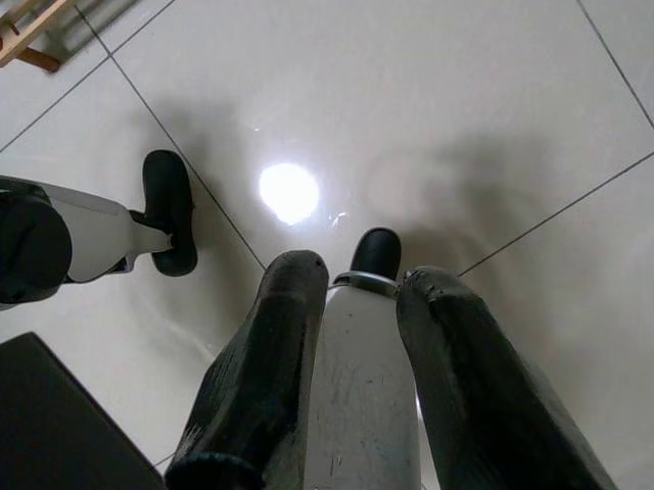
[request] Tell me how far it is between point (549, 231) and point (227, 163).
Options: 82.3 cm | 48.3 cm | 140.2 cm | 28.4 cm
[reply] 48.3 cm
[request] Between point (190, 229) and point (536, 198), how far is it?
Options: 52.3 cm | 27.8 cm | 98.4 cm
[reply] 52.3 cm
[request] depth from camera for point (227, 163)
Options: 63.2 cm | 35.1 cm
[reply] 63.2 cm
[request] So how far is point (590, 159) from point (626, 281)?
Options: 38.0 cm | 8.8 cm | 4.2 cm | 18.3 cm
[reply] 18.3 cm
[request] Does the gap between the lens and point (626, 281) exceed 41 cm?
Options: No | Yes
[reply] Yes
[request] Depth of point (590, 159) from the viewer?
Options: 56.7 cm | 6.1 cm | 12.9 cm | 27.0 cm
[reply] 56.7 cm
